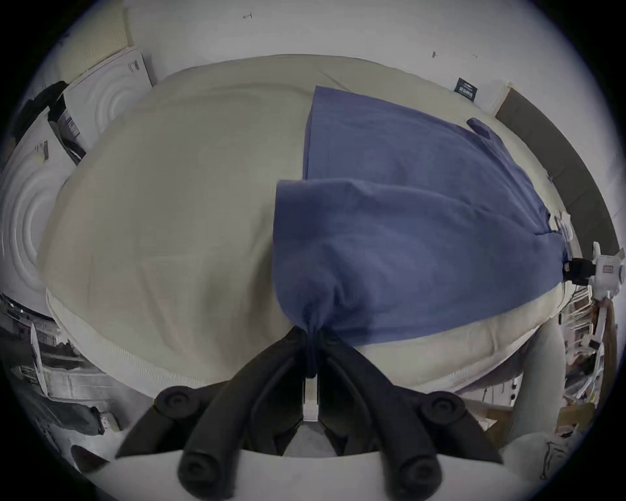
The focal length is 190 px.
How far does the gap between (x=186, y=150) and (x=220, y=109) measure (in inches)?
4.28

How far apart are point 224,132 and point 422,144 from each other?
0.275 meters

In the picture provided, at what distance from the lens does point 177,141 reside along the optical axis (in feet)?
0.617

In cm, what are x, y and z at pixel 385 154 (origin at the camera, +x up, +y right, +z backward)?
(11.8, 8.8, -19.5)

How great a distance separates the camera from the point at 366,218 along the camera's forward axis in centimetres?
16.6

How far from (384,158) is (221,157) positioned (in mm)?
192

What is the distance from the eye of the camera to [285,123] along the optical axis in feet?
0.666

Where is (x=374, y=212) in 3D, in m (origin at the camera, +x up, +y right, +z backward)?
(0.037, 0.057, -0.166)

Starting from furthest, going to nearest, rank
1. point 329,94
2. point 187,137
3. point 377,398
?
point 329,94
point 187,137
point 377,398

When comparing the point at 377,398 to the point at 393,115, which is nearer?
the point at 377,398

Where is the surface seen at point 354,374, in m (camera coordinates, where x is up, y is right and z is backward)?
(-0.049, 0.016, -0.062)

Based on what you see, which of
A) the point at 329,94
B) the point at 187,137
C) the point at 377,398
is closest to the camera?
the point at 377,398

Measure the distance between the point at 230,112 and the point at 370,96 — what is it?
254mm

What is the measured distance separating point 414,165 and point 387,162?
4.0 centimetres

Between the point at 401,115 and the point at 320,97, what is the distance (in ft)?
0.439

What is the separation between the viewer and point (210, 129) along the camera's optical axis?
195 mm

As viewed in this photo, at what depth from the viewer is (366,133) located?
203 mm

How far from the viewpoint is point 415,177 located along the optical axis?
0.190m

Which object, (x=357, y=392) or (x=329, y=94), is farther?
(x=329, y=94)

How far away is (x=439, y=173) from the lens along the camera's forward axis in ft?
0.645

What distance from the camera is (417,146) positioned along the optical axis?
0.672 ft

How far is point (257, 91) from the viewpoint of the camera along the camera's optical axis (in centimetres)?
24.3
